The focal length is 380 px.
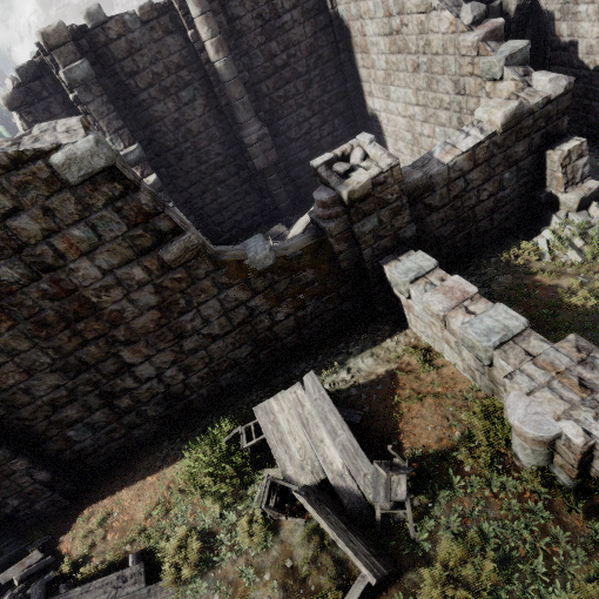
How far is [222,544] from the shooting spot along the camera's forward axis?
6.32m

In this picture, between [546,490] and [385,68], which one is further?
[385,68]

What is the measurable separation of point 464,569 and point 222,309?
242 inches

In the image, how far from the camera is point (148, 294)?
7.35 m

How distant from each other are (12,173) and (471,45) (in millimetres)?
9983

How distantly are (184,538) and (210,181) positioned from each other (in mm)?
13034

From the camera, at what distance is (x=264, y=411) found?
7289mm

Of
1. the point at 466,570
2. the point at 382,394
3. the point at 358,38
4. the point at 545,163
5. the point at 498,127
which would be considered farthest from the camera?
the point at 358,38

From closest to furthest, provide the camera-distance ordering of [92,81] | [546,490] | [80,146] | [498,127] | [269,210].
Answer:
[546,490] → [80,146] → [498,127] → [92,81] → [269,210]

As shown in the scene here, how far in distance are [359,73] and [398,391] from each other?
1290cm

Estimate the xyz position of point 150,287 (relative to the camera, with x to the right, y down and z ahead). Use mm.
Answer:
(-2741, -189, 7299)

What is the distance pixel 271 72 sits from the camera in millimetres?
14842

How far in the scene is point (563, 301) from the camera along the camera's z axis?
7247 millimetres

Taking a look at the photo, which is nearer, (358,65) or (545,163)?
(545,163)

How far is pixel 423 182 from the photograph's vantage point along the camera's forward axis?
8.14 metres

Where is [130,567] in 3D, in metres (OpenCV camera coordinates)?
(-2.85, 4.58, 6.26)

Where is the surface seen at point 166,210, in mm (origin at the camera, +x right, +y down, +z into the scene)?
(-2282, -1497, 6882)

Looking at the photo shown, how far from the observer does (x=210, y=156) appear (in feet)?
50.9

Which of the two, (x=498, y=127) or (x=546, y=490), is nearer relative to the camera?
(x=546, y=490)

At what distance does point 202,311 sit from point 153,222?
6.56 feet

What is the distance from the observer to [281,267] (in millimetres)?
8021

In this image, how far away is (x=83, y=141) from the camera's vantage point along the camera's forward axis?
19.3ft

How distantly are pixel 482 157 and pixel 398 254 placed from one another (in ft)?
9.62
